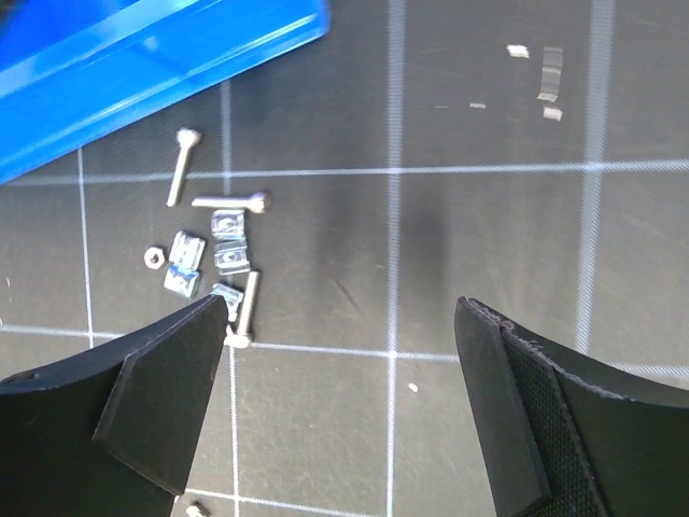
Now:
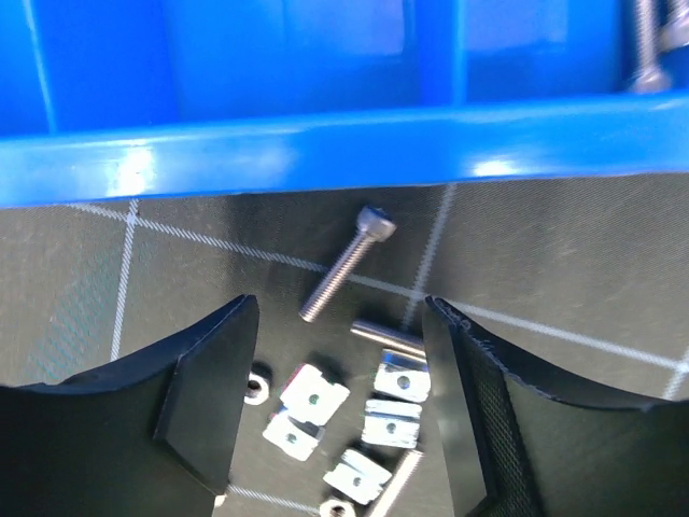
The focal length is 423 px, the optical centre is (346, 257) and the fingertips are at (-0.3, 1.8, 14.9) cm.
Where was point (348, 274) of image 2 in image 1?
[184, 174]
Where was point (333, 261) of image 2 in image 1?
[173, 168]
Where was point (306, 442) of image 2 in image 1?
[190, 284]
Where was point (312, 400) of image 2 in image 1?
[185, 253]
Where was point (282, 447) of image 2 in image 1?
[178, 291]
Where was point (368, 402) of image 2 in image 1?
[216, 246]
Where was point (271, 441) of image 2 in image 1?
[170, 288]
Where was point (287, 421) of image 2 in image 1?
[178, 275]
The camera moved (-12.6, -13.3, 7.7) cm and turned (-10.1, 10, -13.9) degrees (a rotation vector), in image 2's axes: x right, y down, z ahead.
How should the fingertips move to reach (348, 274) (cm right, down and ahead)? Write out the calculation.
Match in image 1: (184, 174)
Lens distortion: small
Corrected for the turn = (184, 174) rotated by (10.1, -10, 13.9) degrees = (118, 29)
Parallax in y = 29 − 274 = -245 px
Pixels from centre = 29 − 257 = -228 px
Depth = (focal length × move down − pixels from centre × move ahead) ÷ parallax = (423 × (-13.3) − (-228) × 7.7) ÷ (-245) = (-5625.9 − (-1755.6)) ÷ (-245) = -3870.3 ÷ (-245) = 15.8 cm
Right of the camera = (x − centre x) × depth ÷ focal length = (348 − 346) × 15.8 ÷ 423 = 0.1 cm
Down from the camera = (y − centre y) × depth ÷ focal length = (274 − 257) × 15.8 ÷ 423 = 0.6 cm
Offset = (right, down, depth) − fingertips = (0.1, 0.6, 15.8) − (-0.3, 1.8, 14.9) = (0.4, -1.2, 0.9) cm
If I closed now, would that point be between the fingertips? maybe
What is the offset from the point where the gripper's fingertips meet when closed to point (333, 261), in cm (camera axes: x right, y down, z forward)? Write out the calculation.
Match in image 1: (173, 168)
Lens distortion: small
Corrected for the turn = (173, 168) rotated by (10.1, -10, 13.9) degrees = (106, 18)
Parallax in y = 18 − 261 = -243 px
Pixels from centre = 18 − 257 = -239 px
Depth = (focal length × move down − pixels from centre × move ahead) ÷ parallax = (423 × (-13.3) − (-239) × 7.7) ÷ (-243) = (-5625.9 − (-1840.3)) ÷ (-243) = -3785.6 ÷ (-243) = 15.6 cm
Right of the camera = (x − centre x) × depth ÷ focal length = (333 − 346) × 15.6 ÷ 423 = -0.5 cm
Down from the camera = (y − centre y) × depth ÷ focal length = (261 − 257) × 15.6 ÷ 423 = 0.1 cm
Offset = (right, down, depth) − fingertips = (-0.5, 0.1, 15.6) − (-0.3, 1.8, 14.9) = (-0.2, -1.7, 0.7) cm
If I closed now, would that point be between the fingertips? no
